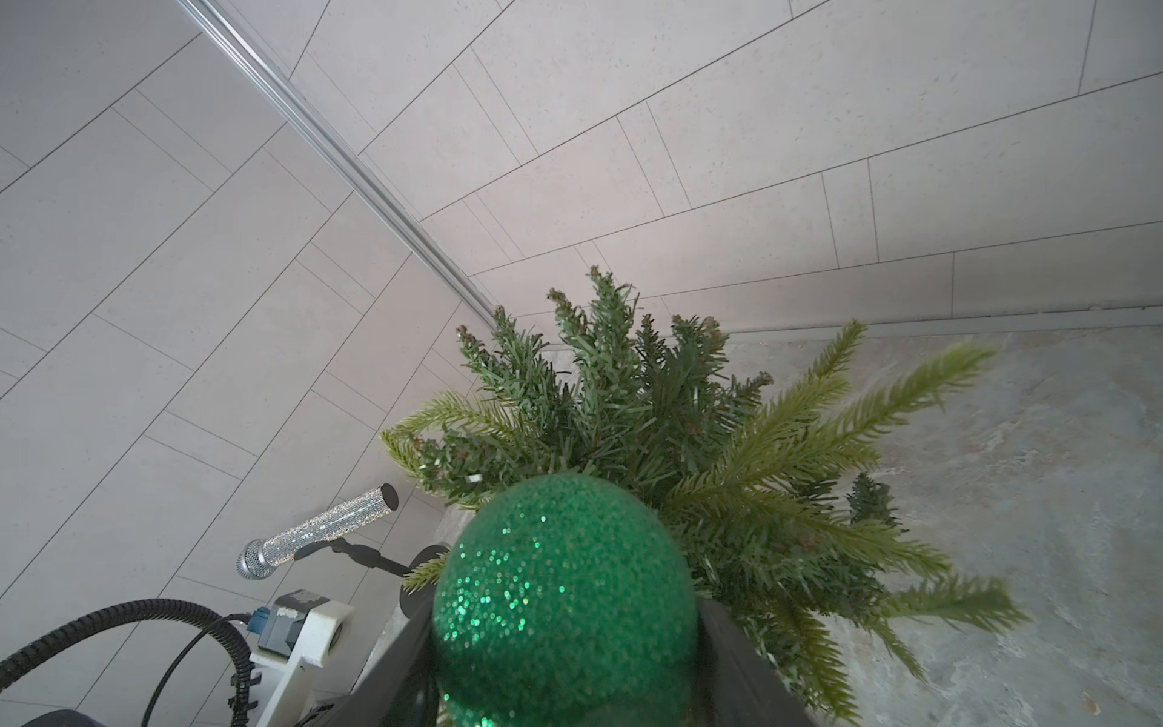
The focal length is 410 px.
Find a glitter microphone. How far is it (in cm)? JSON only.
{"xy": [264, 554], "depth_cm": 56.3}
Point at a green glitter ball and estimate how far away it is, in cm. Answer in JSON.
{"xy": [563, 612], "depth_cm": 7.0}
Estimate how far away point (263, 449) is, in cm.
64.7
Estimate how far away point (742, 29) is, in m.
0.338
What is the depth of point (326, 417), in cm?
70.5
